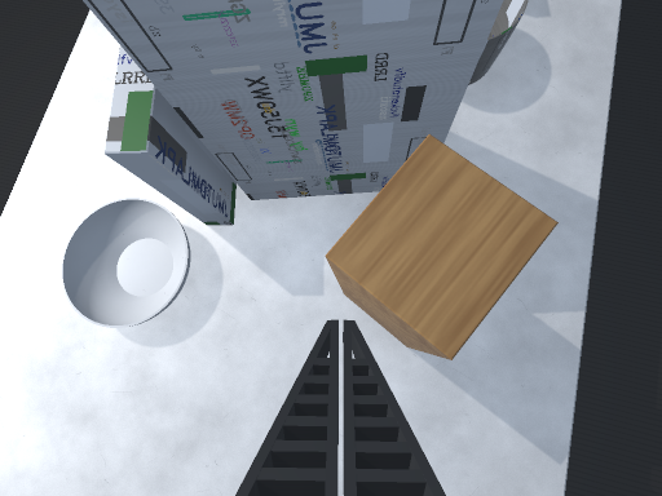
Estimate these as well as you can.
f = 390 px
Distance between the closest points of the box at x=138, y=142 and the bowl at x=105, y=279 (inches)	0.5 inches
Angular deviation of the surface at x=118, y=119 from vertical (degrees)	90°
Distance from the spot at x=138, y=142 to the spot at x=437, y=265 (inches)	7.0 inches
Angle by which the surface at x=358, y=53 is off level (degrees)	90°
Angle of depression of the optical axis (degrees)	77°
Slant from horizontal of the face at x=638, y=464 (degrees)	0°
